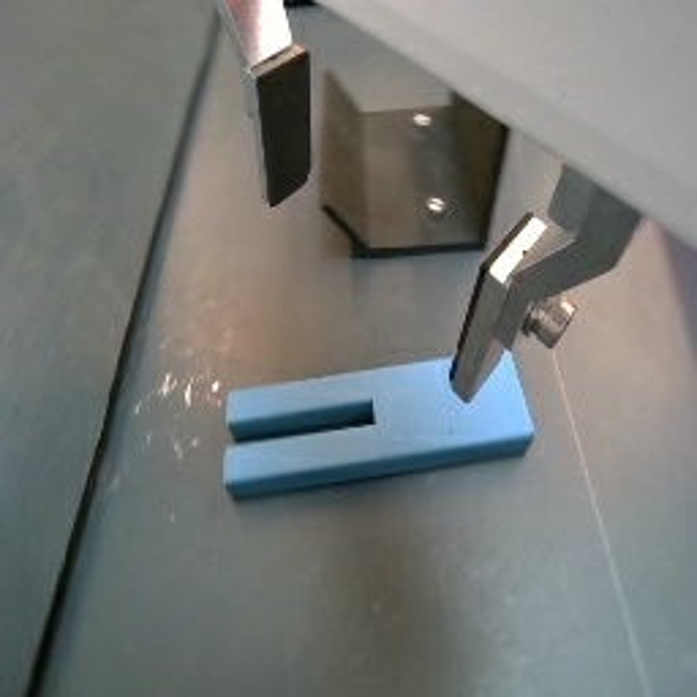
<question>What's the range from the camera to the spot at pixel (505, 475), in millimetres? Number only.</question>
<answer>211</answer>
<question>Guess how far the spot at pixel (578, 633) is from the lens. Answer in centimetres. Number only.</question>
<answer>17.8</answer>
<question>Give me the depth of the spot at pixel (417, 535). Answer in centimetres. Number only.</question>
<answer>20.0</answer>
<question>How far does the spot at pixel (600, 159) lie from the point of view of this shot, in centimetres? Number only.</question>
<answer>6.2</answer>
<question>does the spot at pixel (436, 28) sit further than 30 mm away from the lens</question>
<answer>Yes</answer>
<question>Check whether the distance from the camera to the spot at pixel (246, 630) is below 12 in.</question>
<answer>Yes</answer>
